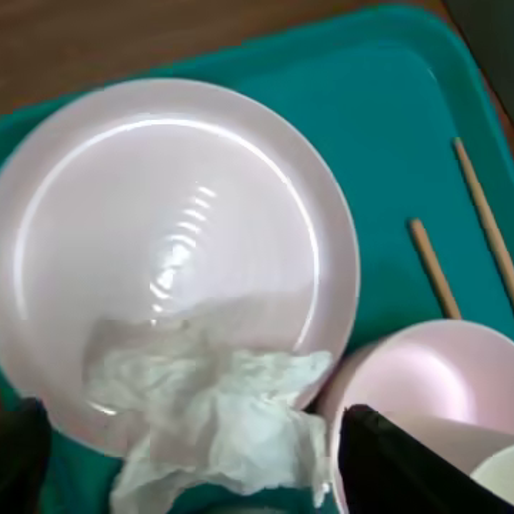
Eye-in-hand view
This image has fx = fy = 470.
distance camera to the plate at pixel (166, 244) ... 10 inches.
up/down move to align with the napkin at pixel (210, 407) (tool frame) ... Down: 4 inches.
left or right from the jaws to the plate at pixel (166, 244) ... Left.
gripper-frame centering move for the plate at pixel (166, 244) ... Left: 1 inch and down: 1 inch.
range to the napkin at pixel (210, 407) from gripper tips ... 6 inches.
